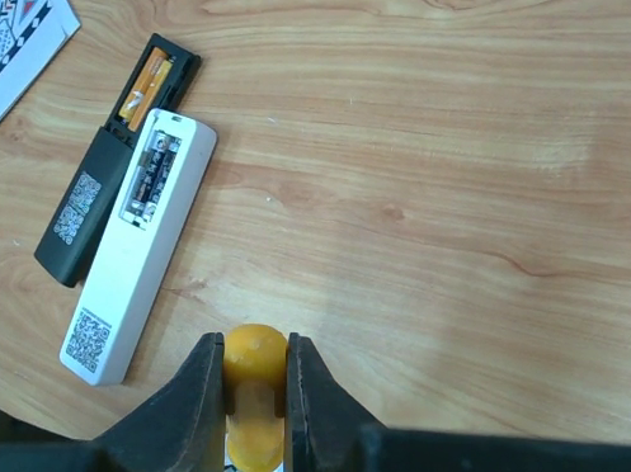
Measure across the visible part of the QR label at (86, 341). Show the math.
Real size ≈ 2.6 cm
Edges: (80, 362), (95, 316)
Apparent size = √((95 - 80)² + (362 - 316)²) = 48 px
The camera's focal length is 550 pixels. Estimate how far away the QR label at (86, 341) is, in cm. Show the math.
Depth = focal length × real size / apparent size = 550 × 2.6 / 48 = 29.8 cm
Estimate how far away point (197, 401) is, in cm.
9.7
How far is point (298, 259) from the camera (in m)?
0.257
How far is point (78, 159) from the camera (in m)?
0.342
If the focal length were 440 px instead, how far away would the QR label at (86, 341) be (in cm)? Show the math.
Depth = focal length × real size / apparent size = 440 × 2.6 / 48 = 23.8 cm
